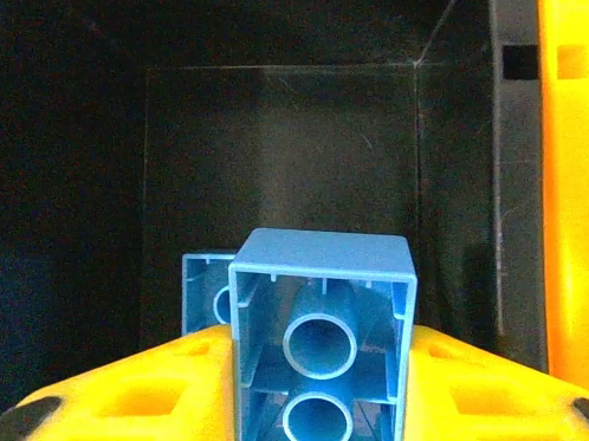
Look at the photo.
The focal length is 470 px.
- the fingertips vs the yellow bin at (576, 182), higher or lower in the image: Lower.
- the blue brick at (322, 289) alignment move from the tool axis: Right 0.1 cm and up 1.5 cm.
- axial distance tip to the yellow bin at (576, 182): 0.8 cm.
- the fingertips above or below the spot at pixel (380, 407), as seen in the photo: Above.
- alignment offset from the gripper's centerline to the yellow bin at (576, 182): Right 4.8 cm and up 3.4 cm.
